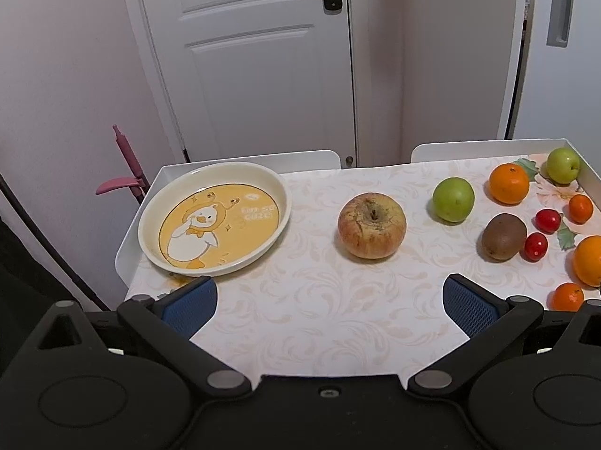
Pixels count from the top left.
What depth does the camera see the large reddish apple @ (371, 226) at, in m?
0.353 m, roughly.
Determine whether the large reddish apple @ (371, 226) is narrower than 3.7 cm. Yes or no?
no
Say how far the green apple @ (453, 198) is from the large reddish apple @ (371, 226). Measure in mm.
It's about 114 mm.
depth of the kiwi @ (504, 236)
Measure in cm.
About 35.5 cm.
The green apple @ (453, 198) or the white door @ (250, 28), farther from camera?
The white door is the farther one.
